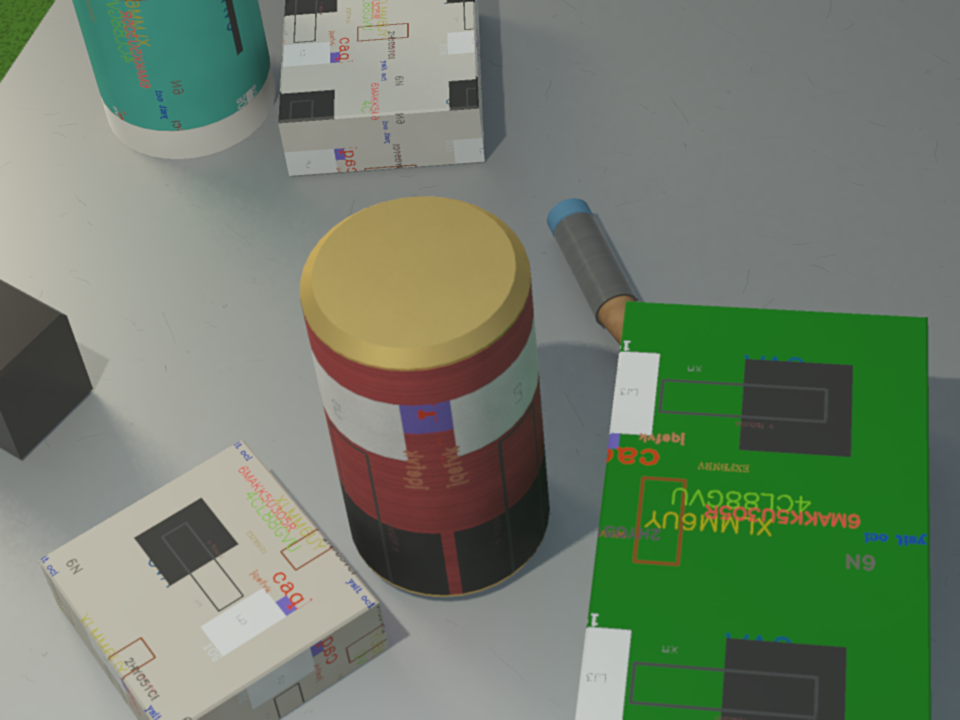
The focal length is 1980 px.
farther from camera: pixel <856, 509> or the box located at <380, 85>?
The box located at <380, 85>.
Please compute the straight-line distance between the can located at <431, 391> and the marker located at <591, 263>.
~0.165m.
Tell me the distance between the camera and the marker located at <591, 263>.
~0.699m.
Looking at this photo, what's the depth of the can located at <431, 391>?
~0.549m.
Work out how far pixel <927, 518> is from the camera's viewpoint.
~0.573m.
How far back from the lens is pixel <526, 521>?
~0.619m.
